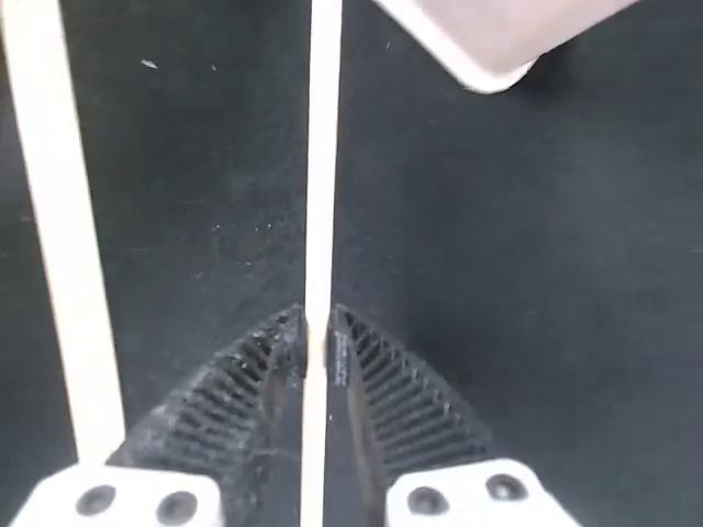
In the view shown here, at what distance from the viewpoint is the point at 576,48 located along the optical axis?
212 millimetres

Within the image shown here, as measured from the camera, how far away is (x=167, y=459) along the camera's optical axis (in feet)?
0.28

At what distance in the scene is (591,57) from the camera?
21.3 cm

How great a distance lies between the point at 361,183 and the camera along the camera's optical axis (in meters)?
0.20

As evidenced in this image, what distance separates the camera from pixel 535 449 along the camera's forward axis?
8.77 inches

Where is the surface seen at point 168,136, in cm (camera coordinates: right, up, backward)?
(-6.7, 4.5, -19.0)

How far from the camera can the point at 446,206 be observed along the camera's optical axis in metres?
0.21

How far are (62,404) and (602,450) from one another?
23.4 centimetres

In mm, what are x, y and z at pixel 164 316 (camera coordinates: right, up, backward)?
(-72, -24, -198)

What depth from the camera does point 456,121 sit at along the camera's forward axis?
0.676ft

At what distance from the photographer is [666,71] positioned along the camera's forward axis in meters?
0.22

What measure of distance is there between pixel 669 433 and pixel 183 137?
0.823 ft

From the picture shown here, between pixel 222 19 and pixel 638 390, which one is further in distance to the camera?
pixel 638 390

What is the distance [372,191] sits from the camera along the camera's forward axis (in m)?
0.20

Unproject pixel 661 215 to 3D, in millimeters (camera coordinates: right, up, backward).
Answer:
(141, 18, -223)

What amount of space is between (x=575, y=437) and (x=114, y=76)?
243mm

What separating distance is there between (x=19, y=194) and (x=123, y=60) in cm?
6.5

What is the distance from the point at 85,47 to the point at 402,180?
0.422ft

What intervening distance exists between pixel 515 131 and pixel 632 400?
0.437 feet
